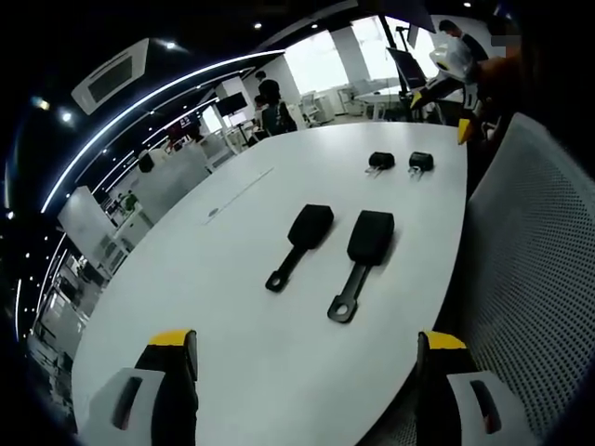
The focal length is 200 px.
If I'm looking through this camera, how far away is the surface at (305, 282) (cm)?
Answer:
25.8 centimetres
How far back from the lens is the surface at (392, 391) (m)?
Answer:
0.127 metres
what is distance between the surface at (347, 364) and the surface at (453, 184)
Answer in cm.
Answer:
34.4 centimetres
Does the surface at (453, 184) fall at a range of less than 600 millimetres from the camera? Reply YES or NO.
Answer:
YES
